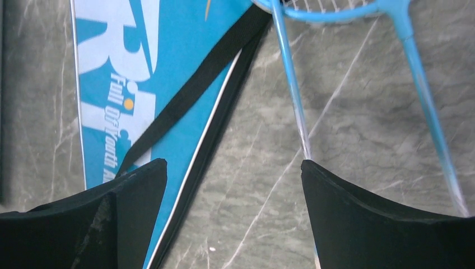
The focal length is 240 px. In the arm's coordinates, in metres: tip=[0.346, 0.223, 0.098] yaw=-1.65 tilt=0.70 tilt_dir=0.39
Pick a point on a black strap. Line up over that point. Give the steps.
Black strap: pixel (190, 101)
Where the gripper would land: (269, 131)
Gap right in the image ≈ -0.074 m
Gap up in the image ≈ 0.027 m
Image right, in the arm's axes = (cos(yaw), sin(yaw)) = (cos(-1.65), sin(-1.65)) = (-0.079, -0.997)
Image up, in the arm's axes = (-sin(yaw), cos(yaw)) = (0.997, -0.079)
Move = gap right × image right + gap up × image up = -0.074 × (-0.079, -0.997) + 0.027 × (0.997, -0.079) = (0.033, 0.072) m
New position = tip + move = (0.346, 0.223) + (0.033, 0.072) = (0.379, 0.295) m
Distance to move = √(0.033² + 0.072²) = 0.079 m
Lined up already (within 0.02 m)? 0.079 ≥ 0.02, so no
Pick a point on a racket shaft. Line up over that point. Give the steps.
Racket shaft: pixel (292, 90)
Where the gripper would land: (269, 131)
Gap right in the image ≈ 0.020 m
Gap up in the image ≈ 0.040 m
Image right, in the arm's axes = (cos(yaw), sin(yaw)) = (cos(-1.65), sin(-1.65)) = (-0.079, -0.997)
Image up, in the arm's axes = (-sin(yaw), cos(yaw)) = (0.997, -0.079)
Move = gap right × image right + gap up × image up = 0.020 × (-0.079, -0.997) + 0.040 × (0.997, -0.079) = (0.038, -0.023) m
New position = tip + move = (0.346, 0.223) + (0.038, -0.023) = (0.384, 0.200) m
Distance to move = √(0.038² + (-0.023)²) = 0.044 m
Lined up already (within 0.02 m)? 0.044 ≥ 0.02, so no
